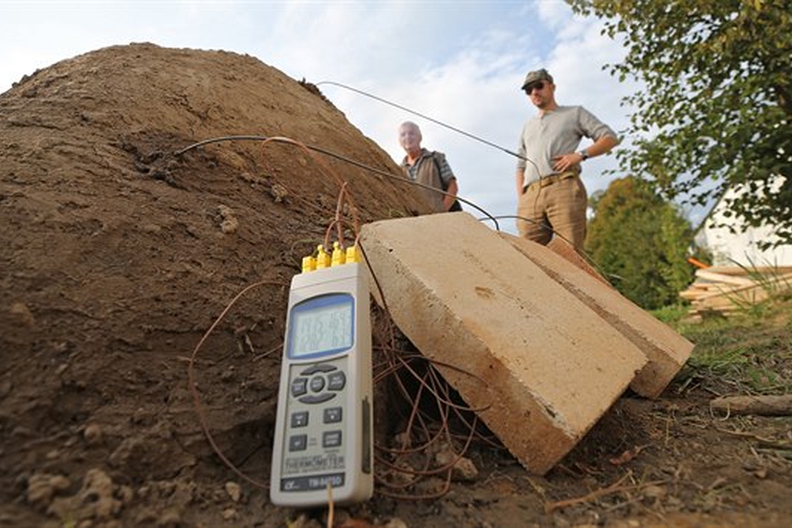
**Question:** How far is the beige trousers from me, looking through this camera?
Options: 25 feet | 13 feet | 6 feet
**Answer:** 13 feet

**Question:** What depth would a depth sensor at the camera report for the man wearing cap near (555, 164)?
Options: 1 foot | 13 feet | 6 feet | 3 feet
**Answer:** 13 feet

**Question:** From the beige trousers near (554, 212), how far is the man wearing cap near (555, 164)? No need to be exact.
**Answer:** 1 foot

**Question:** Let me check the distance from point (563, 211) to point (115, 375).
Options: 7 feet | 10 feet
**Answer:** 10 feet

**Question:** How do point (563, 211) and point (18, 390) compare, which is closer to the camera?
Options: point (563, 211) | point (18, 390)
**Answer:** point (18, 390)

